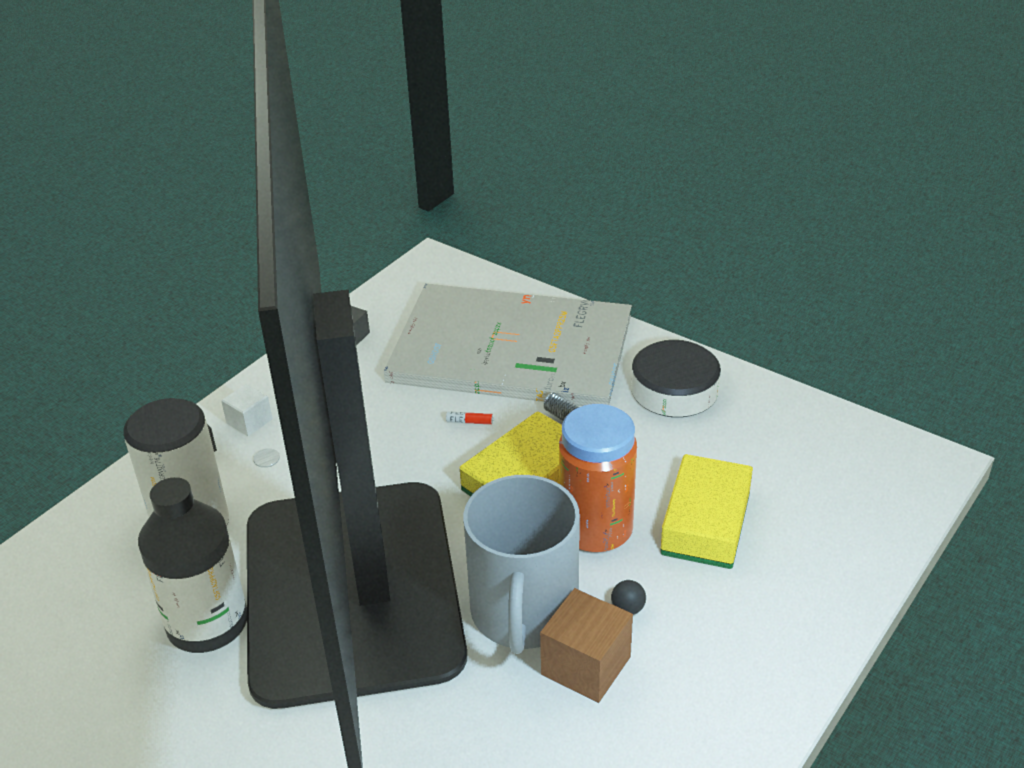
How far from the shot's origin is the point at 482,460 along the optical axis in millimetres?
1100

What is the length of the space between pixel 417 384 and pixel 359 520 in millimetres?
306

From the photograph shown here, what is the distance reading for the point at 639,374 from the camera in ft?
3.872

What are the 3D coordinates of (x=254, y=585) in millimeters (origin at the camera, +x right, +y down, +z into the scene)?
(-212, 166, 1021)

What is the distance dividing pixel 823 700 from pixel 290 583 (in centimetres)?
43.2

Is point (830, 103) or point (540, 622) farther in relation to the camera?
point (830, 103)

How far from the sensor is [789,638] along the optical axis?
0.975 m

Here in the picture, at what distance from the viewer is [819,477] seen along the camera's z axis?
1114mm

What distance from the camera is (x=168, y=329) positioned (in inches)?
105.30

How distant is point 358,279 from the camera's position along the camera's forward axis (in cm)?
280.1

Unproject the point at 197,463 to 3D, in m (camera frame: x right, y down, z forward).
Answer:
(-0.258, 0.065, 1.015)

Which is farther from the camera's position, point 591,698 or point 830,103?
point 830,103

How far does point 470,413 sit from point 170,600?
1.152 ft

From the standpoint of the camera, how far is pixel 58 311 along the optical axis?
273.8 centimetres

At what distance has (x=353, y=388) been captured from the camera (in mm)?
860

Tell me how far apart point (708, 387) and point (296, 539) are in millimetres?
406

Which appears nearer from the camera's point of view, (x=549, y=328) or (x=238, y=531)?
(x=238, y=531)
